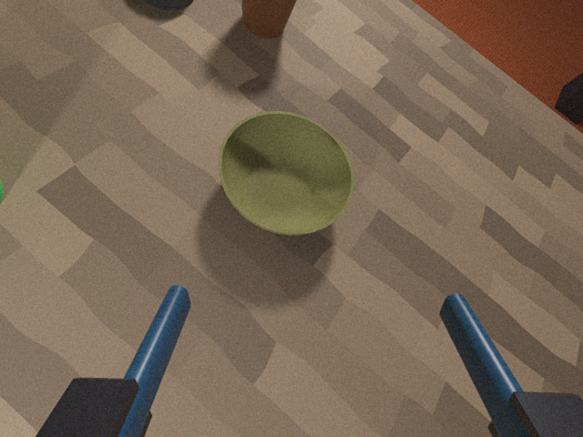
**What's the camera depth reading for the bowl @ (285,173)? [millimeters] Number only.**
300

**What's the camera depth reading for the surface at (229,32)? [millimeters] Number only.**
358

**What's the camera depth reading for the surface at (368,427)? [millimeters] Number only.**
237

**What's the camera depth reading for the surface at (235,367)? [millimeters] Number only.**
229

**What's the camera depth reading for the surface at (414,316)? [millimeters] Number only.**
282

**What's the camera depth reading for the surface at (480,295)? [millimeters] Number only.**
311

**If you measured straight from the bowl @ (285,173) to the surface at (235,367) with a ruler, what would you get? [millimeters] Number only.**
179

